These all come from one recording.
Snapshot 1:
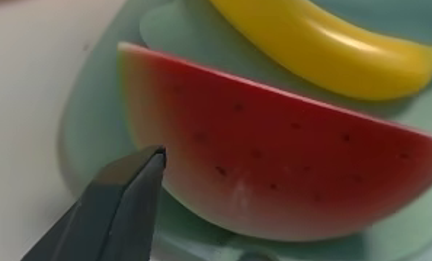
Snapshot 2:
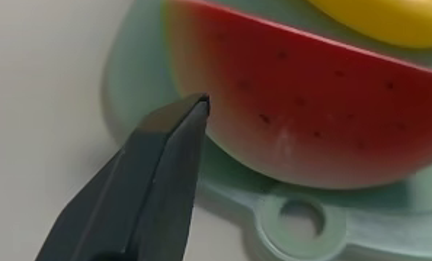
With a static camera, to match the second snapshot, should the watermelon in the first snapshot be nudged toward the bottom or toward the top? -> Toward the top.
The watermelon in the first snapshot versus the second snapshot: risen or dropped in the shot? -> Dropped.
